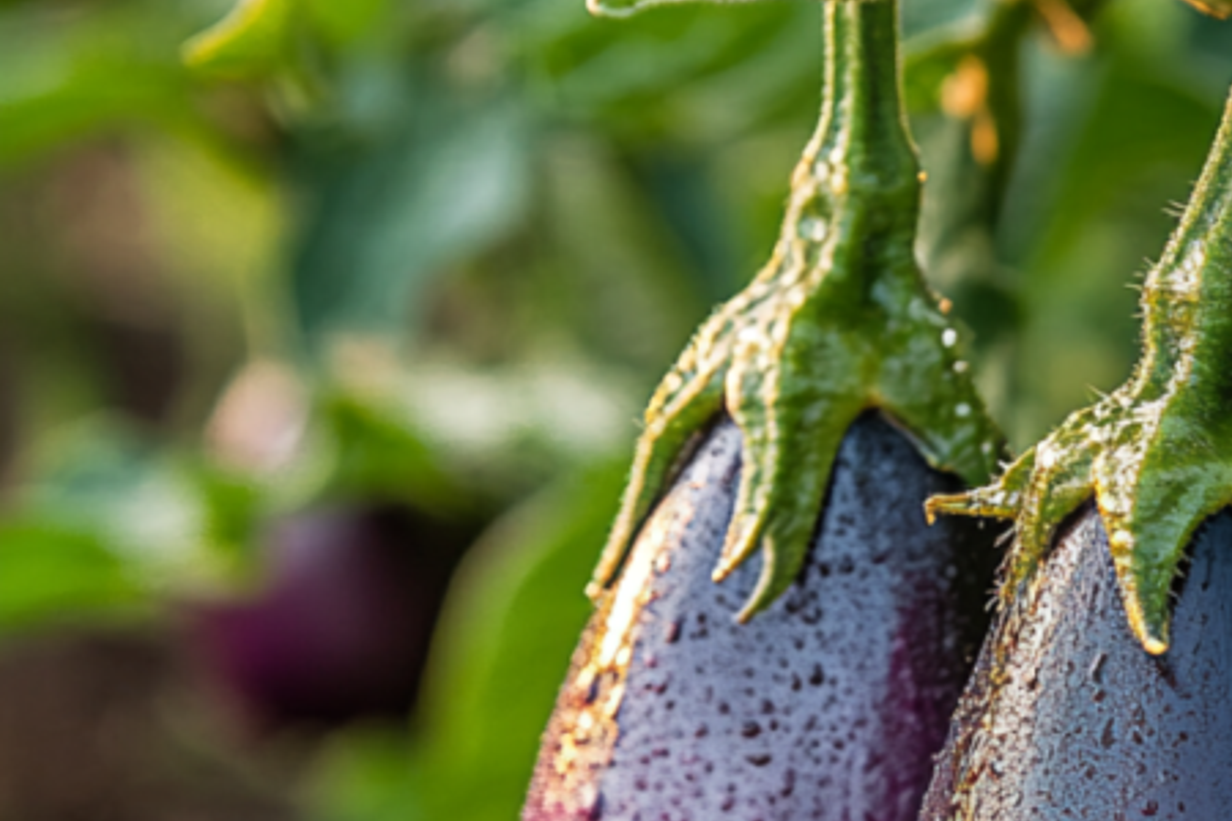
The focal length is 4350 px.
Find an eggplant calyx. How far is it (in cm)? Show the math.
Pixel: (822, 332)
Edges: (743, 619), (891, 6)
Span in the image = sqrt((891 - 743)^2 + (619 - 6)^2) = 631 px
Real span: about 8.7 cm
Depth = focal length * real span / span in the image = 4350 * 8.7 / 631 = 60.0 cm
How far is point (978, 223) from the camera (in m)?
0.748
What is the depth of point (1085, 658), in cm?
52.5
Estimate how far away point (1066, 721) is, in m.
0.523
